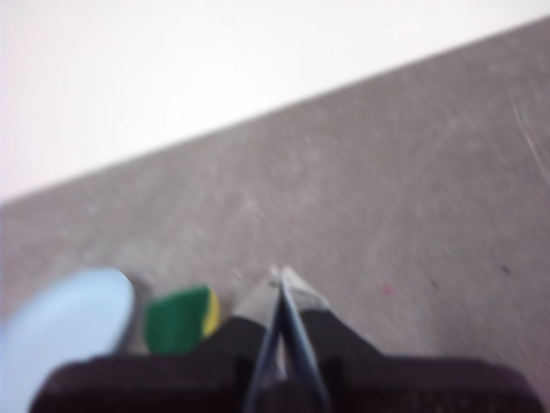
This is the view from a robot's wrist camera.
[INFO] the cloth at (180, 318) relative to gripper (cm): left: 8.7; down: 14.0; forward: 16.2
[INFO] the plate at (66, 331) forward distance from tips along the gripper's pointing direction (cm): 23.6
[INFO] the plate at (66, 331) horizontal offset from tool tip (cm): left: 23.8
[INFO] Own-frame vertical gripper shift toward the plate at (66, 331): down
